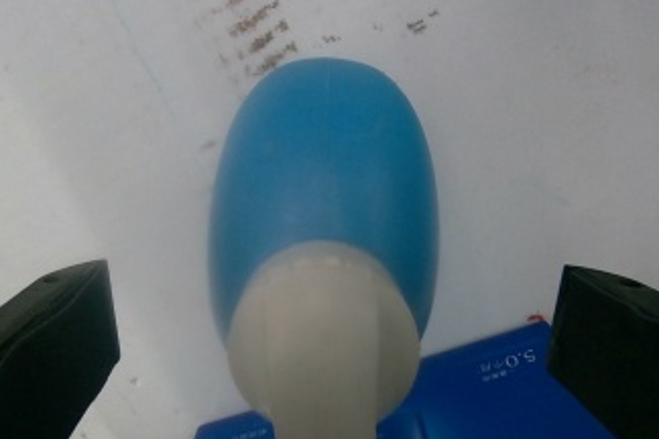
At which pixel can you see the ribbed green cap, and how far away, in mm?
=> I don't see any ribbed green cap in this image.
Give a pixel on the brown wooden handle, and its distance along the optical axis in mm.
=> This image doesn't seem to have a brown wooden handle in it.
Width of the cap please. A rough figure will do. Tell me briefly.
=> The cap is approximately 31 mm in width.
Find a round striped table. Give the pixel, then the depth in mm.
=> I'd need a view that shows the round striped table, and this one doesn't.
